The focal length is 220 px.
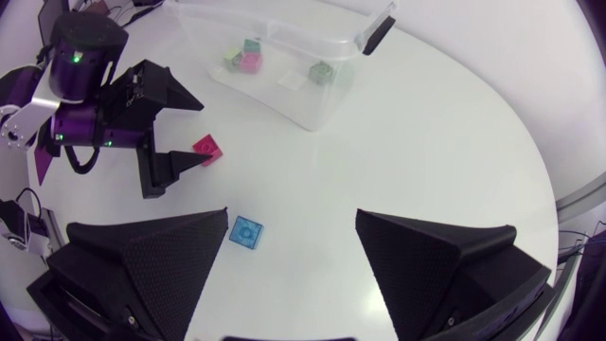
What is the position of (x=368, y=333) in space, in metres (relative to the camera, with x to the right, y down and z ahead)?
(0.095, 0.224, 0.197)

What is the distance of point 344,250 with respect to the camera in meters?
0.25

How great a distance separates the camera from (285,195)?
0.28 metres

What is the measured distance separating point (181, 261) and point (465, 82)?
1.943 feet

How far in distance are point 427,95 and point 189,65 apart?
1.597 ft

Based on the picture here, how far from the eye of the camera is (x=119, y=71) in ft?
1.34

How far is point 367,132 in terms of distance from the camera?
31.4 cm

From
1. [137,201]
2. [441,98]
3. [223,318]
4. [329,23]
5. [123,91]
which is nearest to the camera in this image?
[123,91]

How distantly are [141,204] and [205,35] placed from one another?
10.38 inches

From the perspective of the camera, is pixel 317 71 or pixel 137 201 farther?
pixel 137 201

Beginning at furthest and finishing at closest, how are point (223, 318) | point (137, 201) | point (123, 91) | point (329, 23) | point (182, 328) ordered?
point (329, 23) > point (137, 201) > point (223, 318) > point (123, 91) > point (182, 328)

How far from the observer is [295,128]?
12.50 inches

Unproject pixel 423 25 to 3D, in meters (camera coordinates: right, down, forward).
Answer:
(0.334, -0.348, 0.402)

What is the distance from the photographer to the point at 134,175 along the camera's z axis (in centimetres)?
28.6

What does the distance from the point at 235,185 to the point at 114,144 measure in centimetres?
16.6

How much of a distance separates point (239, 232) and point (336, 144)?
0.18 m

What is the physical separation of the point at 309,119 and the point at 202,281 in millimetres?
247

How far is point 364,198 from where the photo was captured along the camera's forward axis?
27.3 cm

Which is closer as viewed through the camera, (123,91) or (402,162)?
(123,91)

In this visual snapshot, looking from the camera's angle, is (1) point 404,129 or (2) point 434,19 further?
(2) point 434,19

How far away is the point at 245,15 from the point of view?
0.16 metres

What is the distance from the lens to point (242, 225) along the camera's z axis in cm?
23.9

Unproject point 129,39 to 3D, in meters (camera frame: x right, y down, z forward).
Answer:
(-0.563, -0.410, 0.483)
